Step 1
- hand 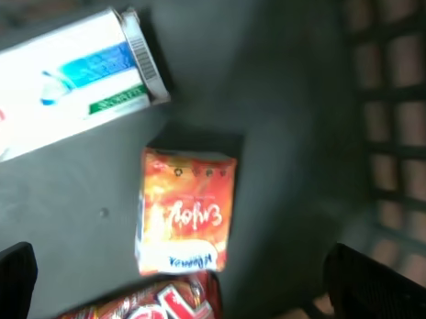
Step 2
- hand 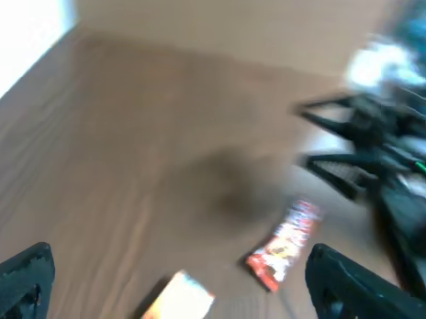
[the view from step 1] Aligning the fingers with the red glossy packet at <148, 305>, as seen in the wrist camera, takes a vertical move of 101 mm down.
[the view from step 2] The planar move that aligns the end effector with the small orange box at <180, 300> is 4 mm right and 234 mm down.
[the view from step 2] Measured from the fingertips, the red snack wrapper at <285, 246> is 398 mm away.
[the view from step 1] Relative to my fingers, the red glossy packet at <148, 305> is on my left.
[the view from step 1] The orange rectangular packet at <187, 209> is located 75 mm from the end effector's fingertips.
